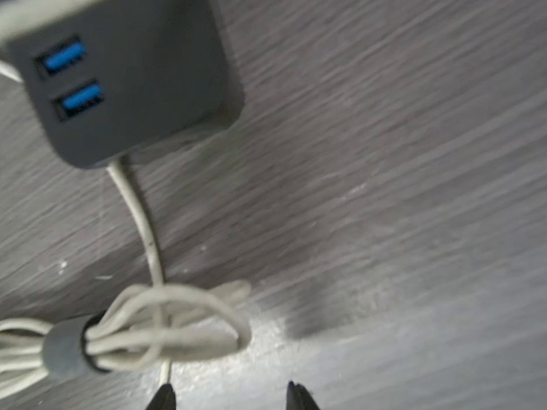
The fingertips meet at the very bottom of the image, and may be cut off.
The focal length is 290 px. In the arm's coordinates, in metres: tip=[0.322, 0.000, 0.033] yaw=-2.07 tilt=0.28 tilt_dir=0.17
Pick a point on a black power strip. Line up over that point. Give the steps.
Black power strip: pixel (127, 72)
Spot straight below the gripper: (247, 353)
Gap right in the image ≈ -0.025 m
Gap up in the image ≈ 0.089 m
Image right, in the arm's axes = (cos(yaw), sin(yaw)) = (cos(-2.07), sin(-2.07)) = (-0.479, -0.878)
Image up, in the arm's axes = (-sin(yaw), cos(yaw)) = (0.878, -0.479)
Move = gap right * image right + gap up * image up = -0.025 * (-0.479, -0.878) + 0.089 * (0.878, -0.479) = (0.090, -0.021) m
Target = tip + move = (0.322, 0.000) + (0.090, -0.021) = (0.412, -0.021) m
Distance to move = sqrt(0.090^2 + (-0.021)^2) = 0.092 m
Lined up before moving (within 0.02 m)? 0.092 >= 0.02, so no
